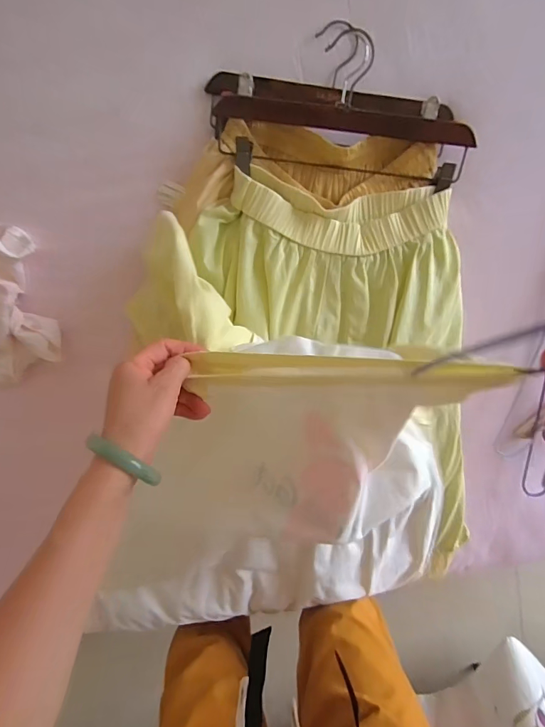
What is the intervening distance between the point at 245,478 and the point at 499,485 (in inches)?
14.84

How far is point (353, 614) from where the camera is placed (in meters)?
0.597

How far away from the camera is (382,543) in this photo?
0.587 meters

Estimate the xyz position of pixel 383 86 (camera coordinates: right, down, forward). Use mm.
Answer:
(138, -344, 492)

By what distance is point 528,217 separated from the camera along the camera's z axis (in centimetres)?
54.5

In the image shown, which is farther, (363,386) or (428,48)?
(428,48)

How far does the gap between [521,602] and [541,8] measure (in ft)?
4.446

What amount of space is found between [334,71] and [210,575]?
72.8 centimetres

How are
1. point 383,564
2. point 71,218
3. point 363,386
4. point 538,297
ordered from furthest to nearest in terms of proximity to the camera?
point 71,218, point 383,564, point 538,297, point 363,386

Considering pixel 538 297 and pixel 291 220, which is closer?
pixel 291 220

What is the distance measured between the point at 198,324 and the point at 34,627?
27.2cm

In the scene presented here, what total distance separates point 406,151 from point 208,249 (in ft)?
0.900

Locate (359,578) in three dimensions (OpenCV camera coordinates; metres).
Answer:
(0.132, 0.325, 0.600)

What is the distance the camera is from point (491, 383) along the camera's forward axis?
0.315m

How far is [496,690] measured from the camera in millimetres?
991

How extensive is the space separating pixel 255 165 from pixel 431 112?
219 millimetres

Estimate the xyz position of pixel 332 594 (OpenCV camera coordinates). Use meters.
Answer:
(0.091, 0.349, 0.599)

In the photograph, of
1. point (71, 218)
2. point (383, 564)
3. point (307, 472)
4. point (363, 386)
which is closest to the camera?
point (363, 386)

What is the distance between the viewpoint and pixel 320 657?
1.843 feet

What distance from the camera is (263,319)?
20.12 inches

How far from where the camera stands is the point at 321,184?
511 mm

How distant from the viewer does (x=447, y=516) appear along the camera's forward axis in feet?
1.930

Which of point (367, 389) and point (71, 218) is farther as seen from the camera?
point (71, 218)
